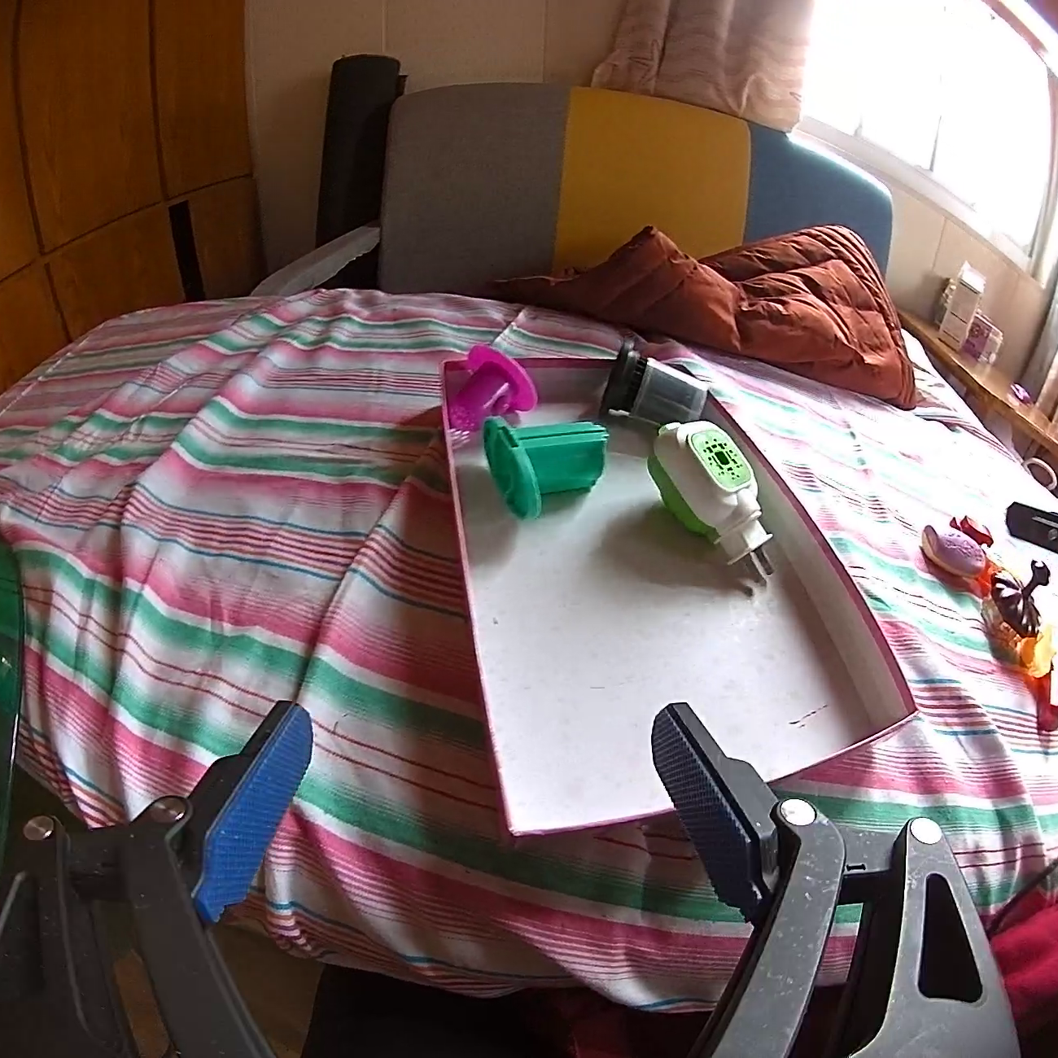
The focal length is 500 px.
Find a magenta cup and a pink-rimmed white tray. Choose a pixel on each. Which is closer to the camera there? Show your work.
Magenta cup: pixel (490, 385), depth ≈ 29.8 cm
Pink-rimmed white tray: pixel (613, 649), depth ≈ 21.0 cm
Comparison: 21.0 < 29.8
Closer: pink-rimmed white tray
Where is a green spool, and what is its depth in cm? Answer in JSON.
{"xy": [542, 463], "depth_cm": 25.3}
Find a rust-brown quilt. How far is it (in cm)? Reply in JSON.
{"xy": [751, 303], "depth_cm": 43.3}
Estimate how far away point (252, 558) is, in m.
0.246
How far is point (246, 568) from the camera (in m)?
0.243
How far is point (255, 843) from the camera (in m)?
0.078
